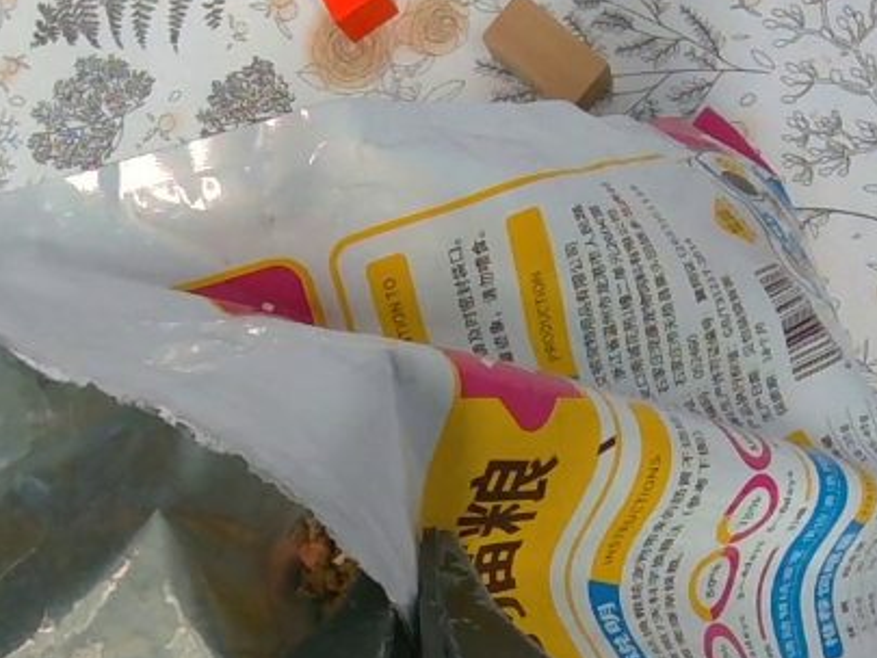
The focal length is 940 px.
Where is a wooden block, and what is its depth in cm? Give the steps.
Location: (533, 46)
Opposite edges: (498, 15), (599, 99)
Span in pixels = √((599 − 498)² + (99 − 15)²) = 131 px
True span ≈ 5.5 cm
Depth = focal length × true span ÷ span in pixels = 940 × 5.5 ÷ 131 = 39.5 cm
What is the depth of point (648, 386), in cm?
21.3
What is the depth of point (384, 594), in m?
0.116
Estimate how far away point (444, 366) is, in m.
0.161
